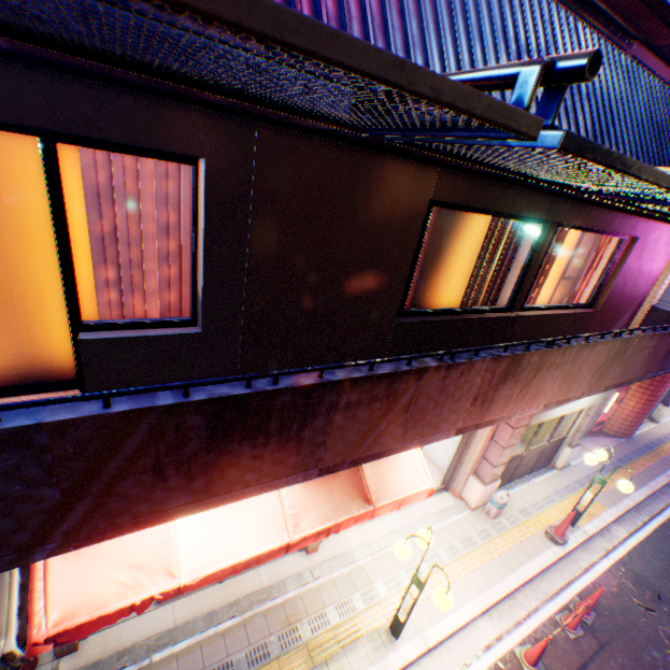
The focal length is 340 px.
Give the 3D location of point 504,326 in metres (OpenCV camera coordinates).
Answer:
(3.10, -0.16, 6.33)

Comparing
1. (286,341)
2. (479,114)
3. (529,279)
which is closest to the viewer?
(479,114)

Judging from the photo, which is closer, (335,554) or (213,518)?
(213,518)

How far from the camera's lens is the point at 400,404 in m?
3.57

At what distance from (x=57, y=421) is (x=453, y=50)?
366 centimetres

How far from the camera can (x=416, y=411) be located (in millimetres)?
3777

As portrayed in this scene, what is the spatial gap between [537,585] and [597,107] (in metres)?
8.87

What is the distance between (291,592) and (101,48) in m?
7.65

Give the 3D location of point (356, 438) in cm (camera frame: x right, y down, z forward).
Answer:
(22, 104, 348)

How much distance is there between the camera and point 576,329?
7.82 meters

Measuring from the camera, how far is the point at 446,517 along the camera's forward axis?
27.4ft

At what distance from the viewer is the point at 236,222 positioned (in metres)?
3.25

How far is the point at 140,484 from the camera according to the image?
8.13 feet

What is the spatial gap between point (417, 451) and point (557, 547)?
18.1ft

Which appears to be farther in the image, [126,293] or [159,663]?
[159,663]

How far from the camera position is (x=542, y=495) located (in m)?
9.66

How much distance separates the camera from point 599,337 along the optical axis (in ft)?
17.8

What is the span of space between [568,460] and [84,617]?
1238 centimetres

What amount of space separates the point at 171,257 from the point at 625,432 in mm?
16288

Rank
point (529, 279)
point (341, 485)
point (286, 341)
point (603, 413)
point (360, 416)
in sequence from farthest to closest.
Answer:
point (603, 413)
point (529, 279)
point (341, 485)
point (286, 341)
point (360, 416)

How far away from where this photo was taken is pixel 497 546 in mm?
7923

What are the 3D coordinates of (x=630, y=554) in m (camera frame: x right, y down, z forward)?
(7.43, 5.51, 8.69)

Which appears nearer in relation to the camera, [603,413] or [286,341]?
[286,341]
